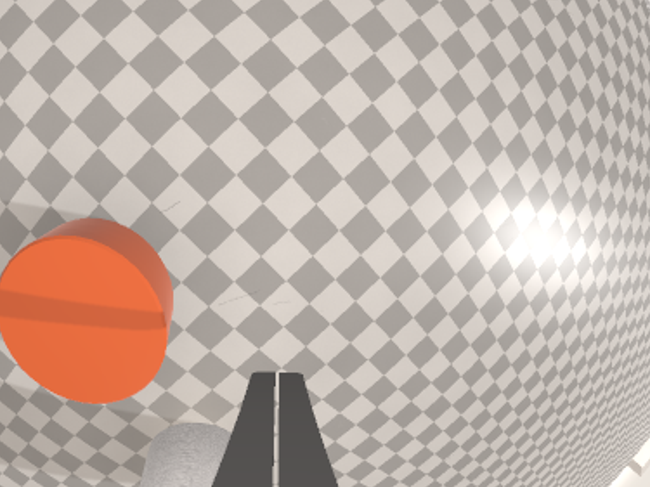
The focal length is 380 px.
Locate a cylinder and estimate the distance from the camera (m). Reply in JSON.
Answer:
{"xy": [87, 311], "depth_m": 0.093}

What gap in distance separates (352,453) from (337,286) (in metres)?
0.097

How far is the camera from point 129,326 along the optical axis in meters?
0.098

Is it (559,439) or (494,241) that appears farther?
(559,439)

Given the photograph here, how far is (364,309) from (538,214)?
102mm

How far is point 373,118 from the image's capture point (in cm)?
13.2

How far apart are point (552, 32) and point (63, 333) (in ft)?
0.806

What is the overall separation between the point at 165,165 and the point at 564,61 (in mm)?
197

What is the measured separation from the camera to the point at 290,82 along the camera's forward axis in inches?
4.74

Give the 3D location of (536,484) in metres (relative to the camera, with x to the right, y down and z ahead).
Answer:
(0.207, 0.225, 0.267)

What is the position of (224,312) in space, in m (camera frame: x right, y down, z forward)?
(-0.037, 0.026, 0.135)

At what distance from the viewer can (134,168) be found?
11.2 cm

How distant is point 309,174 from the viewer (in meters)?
0.131

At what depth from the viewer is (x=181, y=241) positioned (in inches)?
4.85

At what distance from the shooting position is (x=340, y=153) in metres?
0.132

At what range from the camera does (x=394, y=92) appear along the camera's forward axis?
0.132 meters
